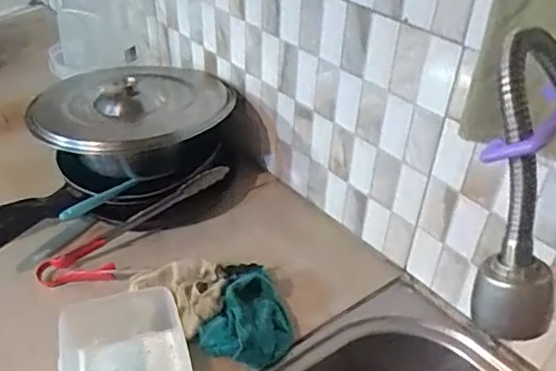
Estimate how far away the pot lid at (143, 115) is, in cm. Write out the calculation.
Edges: (24, 117), (237, 100)
Actual size ≈ 32.3 cm
Size in the image = √((237 − 24)² + (117 − 100)²) = 214 px
Focal length ≈ 570 px
Depth = focal length × actual size ÷ size in the image = 570 × 32.3 ÷ 214 = 86.0 cm
